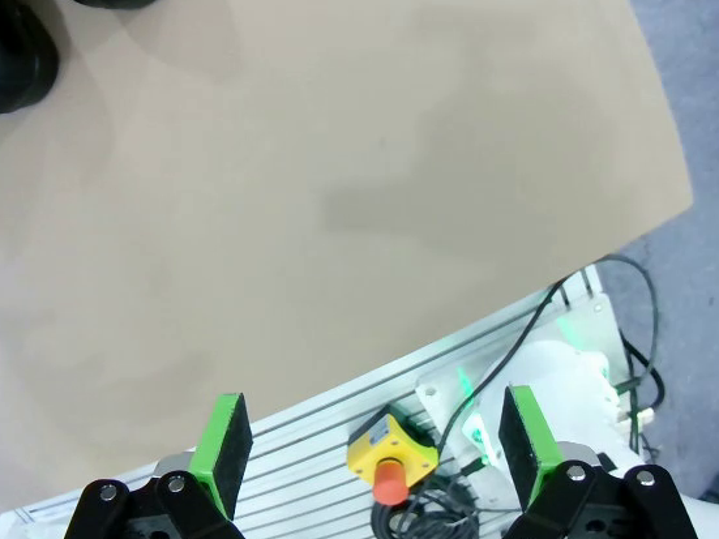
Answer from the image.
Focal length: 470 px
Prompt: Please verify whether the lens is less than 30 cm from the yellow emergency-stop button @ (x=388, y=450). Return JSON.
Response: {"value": false}

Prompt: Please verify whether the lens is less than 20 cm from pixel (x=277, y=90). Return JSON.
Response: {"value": false}

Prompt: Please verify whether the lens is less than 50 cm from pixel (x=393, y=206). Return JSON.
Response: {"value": true}

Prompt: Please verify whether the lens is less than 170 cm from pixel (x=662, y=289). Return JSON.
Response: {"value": true}

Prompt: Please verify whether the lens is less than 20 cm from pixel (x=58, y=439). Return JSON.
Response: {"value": false}

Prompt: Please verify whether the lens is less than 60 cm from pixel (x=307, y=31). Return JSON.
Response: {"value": true}

